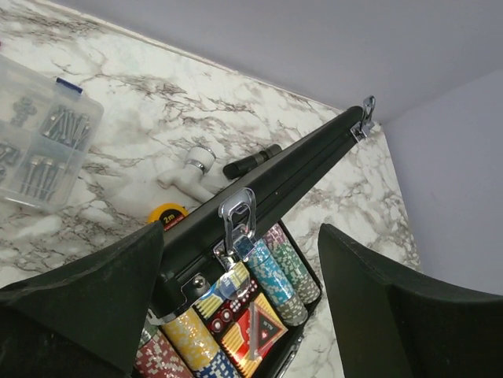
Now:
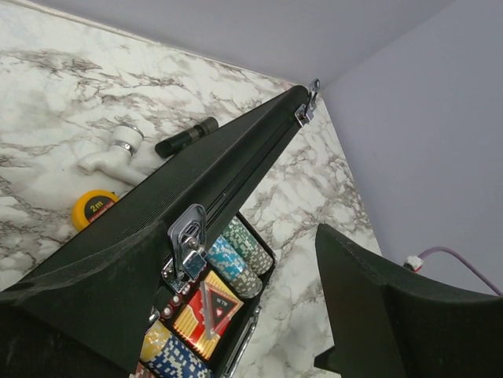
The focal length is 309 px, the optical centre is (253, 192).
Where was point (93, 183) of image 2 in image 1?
[168, 196]
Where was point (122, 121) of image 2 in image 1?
[198, 142]
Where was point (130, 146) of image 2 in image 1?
[202, 165]
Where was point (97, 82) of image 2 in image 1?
[181, 105]
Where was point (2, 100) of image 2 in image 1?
[106, 117]
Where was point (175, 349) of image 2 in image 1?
[222, 363]
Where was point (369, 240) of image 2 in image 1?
hidden
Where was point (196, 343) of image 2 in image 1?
[239, 361]
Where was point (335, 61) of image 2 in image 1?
[402, 97]
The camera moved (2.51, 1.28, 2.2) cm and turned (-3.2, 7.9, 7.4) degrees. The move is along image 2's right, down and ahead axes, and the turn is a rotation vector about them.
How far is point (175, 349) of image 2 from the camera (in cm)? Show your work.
Match in image 1: (222, 363)
Lens distortion: small
Corrected for the turn = (222, 363) rotated by (3.2, -7.9, -7.4) degrees = (201, 349)
Disparity in x = 201 − 175 = 26 px
Pixels from centre = 201 − 253 = -52 px
Depth = (focal length × move right − pixels from centre × move ahead) / disparity = (309 × 2.51 − (-52) × 2.2) / 26 = (775.59 − (-114.4)) / 26 = 889.99 / 26 = 34.2 cm
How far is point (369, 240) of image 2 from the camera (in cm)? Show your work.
Match in image 1: hidden, so can't triangulate
Estimated depth ≈ 83.8 cm
